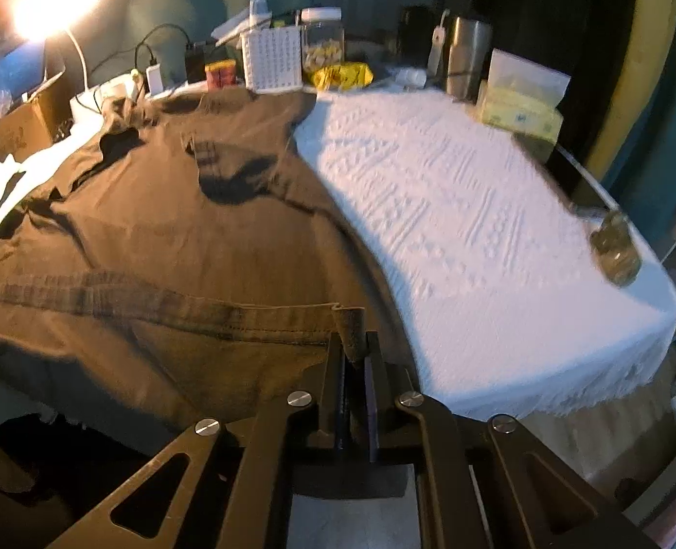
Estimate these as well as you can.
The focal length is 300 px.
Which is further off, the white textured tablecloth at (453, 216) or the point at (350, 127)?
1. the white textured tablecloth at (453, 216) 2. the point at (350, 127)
2
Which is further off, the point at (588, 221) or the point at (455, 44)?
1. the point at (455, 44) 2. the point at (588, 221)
1
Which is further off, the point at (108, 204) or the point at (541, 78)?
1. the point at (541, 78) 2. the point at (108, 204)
1
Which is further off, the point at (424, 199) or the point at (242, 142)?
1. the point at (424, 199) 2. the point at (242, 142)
2
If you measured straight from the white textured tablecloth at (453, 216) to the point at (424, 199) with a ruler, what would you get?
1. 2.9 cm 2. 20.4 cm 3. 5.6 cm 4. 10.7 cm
1
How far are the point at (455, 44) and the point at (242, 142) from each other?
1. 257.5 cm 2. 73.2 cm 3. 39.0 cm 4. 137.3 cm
3
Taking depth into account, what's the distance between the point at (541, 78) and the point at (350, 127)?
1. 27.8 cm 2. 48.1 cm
1
